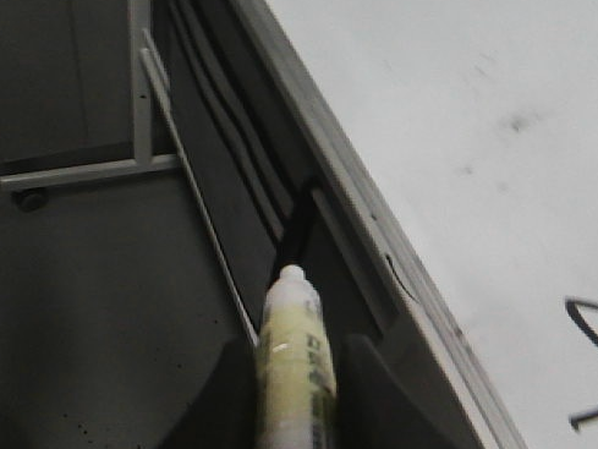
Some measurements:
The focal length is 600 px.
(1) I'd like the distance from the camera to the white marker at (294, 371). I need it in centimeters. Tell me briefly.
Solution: Close to 10.2 cm.
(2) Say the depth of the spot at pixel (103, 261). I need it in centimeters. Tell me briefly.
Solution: About 125.5 cm from the camera.
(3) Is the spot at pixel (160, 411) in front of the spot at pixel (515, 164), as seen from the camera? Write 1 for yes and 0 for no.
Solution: 0
